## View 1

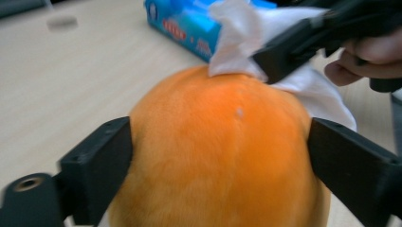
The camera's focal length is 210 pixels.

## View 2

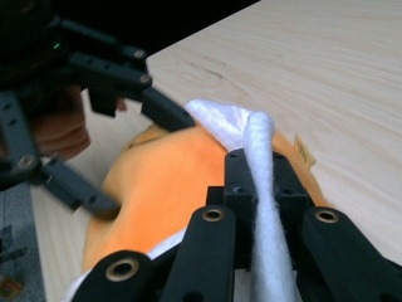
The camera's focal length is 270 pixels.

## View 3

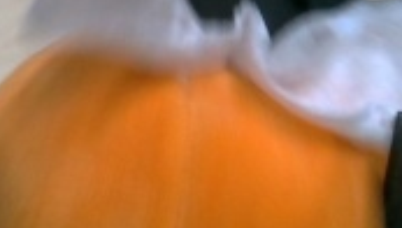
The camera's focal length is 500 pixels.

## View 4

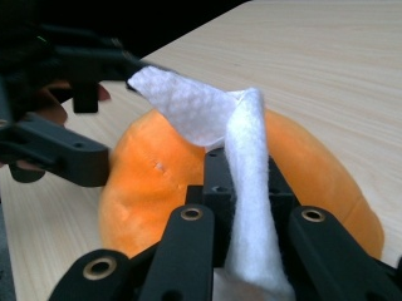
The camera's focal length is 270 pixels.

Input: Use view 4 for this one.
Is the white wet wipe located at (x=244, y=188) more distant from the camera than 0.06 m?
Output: yes
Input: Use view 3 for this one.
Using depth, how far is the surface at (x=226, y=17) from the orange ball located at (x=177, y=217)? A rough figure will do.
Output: The straight-line distance between the surface at (x=226, y=17) and the orange ball located at (x=177, y=217) is 0.04 m.
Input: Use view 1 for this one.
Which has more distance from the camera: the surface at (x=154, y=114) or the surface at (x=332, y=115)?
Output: Of the surface at (x=332, y=115) and the surface at (x=154, y=114), the one farther from the camera is the surface at (x=332, y=115).
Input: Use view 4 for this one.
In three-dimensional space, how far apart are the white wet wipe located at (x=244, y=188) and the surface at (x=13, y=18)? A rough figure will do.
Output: In the real scene, the white wet wipe located at (x=244, y=188) and the surface at (x=13, y=18) are separated by 0.18 m, point to point.
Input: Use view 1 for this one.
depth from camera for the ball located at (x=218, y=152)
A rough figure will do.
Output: Along the camera's viewing axis, the ball located at (x=218, y=152) is 0.08 m out.
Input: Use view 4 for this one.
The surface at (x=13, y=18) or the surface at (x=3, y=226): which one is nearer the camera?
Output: Out of the surface at (x=13, y=18) and the surface at (x=3, y=226), closest to the camera is the surface at (x=13, y=18).
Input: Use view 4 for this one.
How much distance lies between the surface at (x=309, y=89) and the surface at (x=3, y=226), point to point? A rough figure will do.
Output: A string stretched from the surface at (x=309, y=89) to the surface at (x=3, y=226) would measure 1.62 m.
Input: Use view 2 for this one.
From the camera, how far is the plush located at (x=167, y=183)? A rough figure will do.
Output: Along the camera's viewing axis, the plush located at (x=167, y=183) is 0.12 m out.
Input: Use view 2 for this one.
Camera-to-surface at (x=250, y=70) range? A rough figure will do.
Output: The distance between the lens and the surface at (x=250, y=70) is 0.36 m.
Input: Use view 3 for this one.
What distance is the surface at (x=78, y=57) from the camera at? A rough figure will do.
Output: The surface at (x=78, y=57) appears at a camera distance of 0.10 m.
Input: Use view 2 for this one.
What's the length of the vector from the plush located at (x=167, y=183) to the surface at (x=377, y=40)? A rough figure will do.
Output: The 3D distance between the plush located at (x=167, y=183) and the surface at (x=377, y=40) comes to 0.35 m.
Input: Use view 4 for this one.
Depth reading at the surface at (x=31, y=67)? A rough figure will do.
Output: The camera is separated from the surface at (x=31, y=67) by 0.17 m.
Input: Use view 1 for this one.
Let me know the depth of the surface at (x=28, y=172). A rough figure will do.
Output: The surface at (x=28, y=172) appears at a camera distance of 0.17 m.
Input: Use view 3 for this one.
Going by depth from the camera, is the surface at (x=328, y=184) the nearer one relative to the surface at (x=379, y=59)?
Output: yes
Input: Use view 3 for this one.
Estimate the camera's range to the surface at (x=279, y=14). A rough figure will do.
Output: The image puts the surface at (x=279, y=14) at a depth of 0.10 m.
